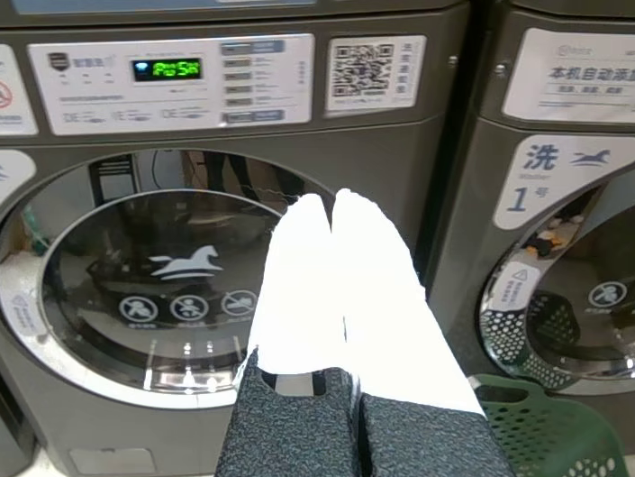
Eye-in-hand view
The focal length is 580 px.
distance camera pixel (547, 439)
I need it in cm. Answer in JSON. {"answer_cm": 114}
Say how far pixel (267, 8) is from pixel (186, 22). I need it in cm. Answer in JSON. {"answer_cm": 8}
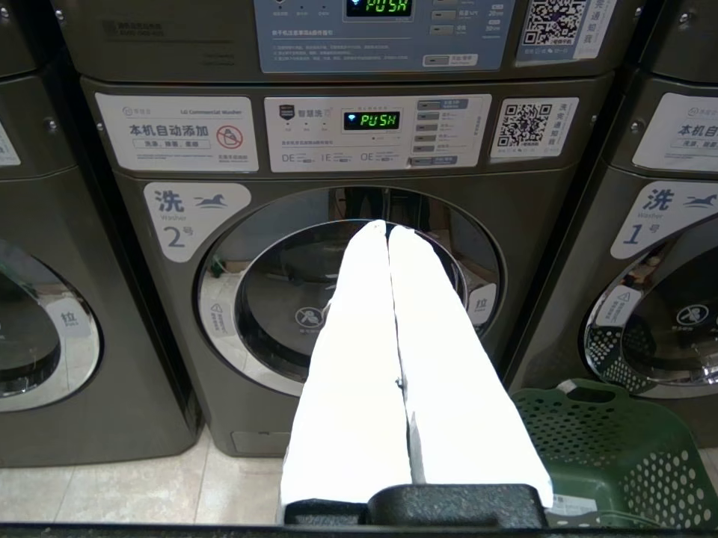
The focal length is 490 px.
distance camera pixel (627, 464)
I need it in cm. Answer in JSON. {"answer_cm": 118}
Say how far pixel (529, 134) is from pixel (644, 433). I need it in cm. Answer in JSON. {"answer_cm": 82}
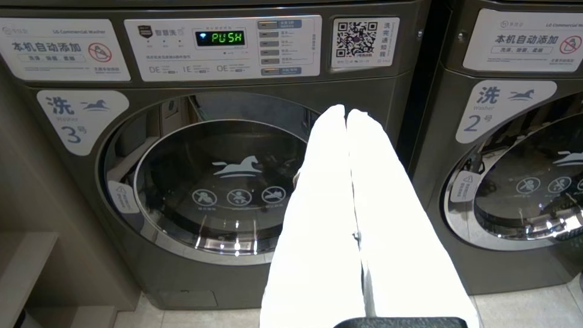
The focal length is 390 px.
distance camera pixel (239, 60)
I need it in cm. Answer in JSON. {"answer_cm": 61}
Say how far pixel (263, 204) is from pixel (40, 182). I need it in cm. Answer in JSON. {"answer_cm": 45}
